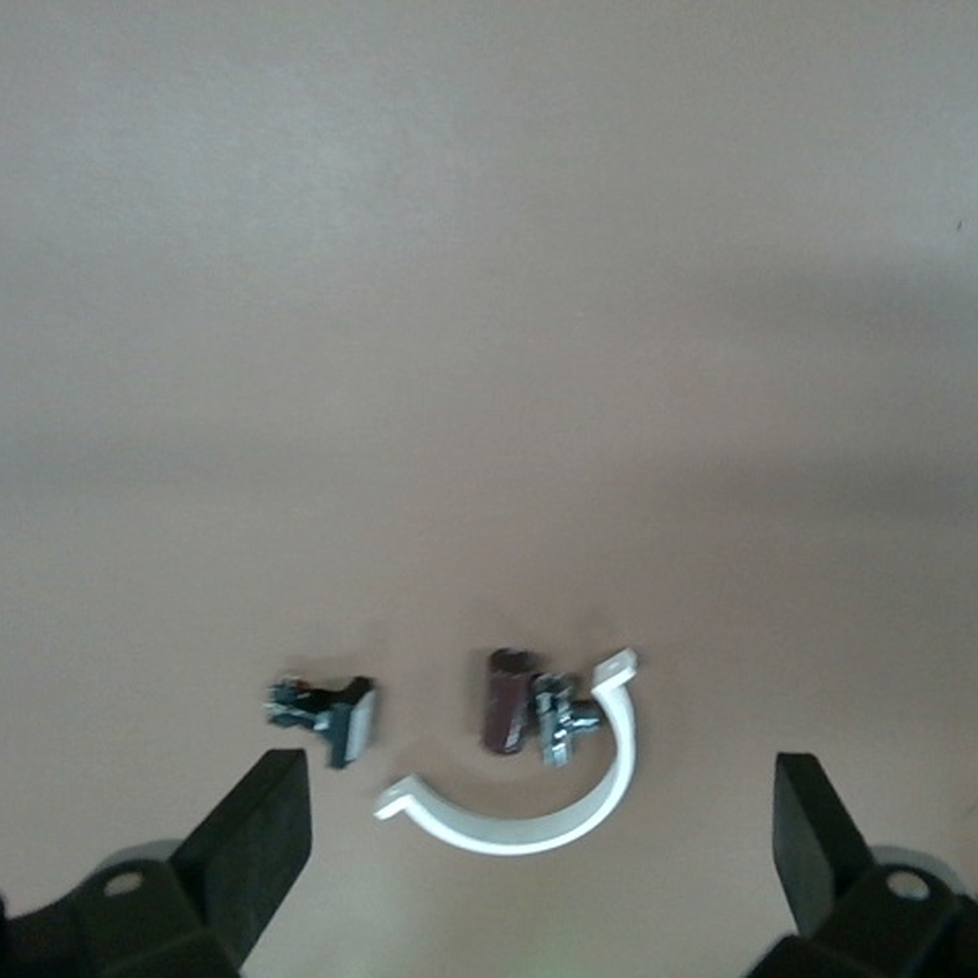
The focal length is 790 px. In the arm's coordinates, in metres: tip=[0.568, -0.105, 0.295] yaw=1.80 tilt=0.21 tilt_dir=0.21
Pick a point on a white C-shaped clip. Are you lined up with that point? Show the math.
White C-shaped clip: at (532, 836)
Going straight down, the gripper lands at: (574, 449)
Gap right in the picture ≈ -0.035 m
Gap up in the picture ≈ -0.266 m
Picture right, in the arm's axes = (cos(yaw), sin(yaw)) = (cos(1.80), sin(1.80)) = (-0.227, 0.974)
Picture up, in the arm's axes = (-sin(yaw), cos(yaw)) = (-0.974, -0.227)
Move = gap right * picture right + gap up * picture up = -0.035 * (-0.227, 0.974) + (-0.266) * (-0.974, -0.227) = (0.267, 0.026) m
Goal = tip + move = (0.568, -0.105) + (0.267, 0.026) = (0.835, -0.079) m
Length of the move = sqrt(0.267^2 + 0.026^2) = 0.268 m
Lined up (within 0.02 m)? 0.268 >= 0.02, so no
